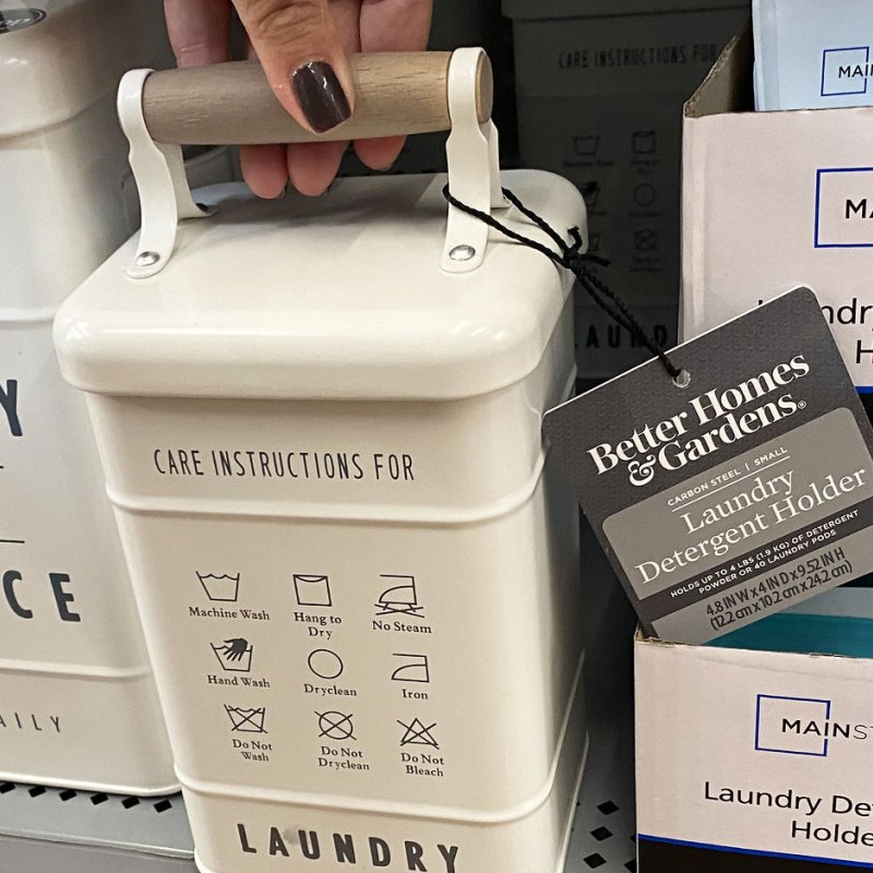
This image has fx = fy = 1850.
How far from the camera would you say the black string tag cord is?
48.4 centimeters
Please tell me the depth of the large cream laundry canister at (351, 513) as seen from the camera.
47.4 centimeters
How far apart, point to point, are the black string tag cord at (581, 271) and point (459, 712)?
12.2 centimeters
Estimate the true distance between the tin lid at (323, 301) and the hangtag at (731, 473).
11.2 centimeters
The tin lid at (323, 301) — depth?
45.9 centimeters
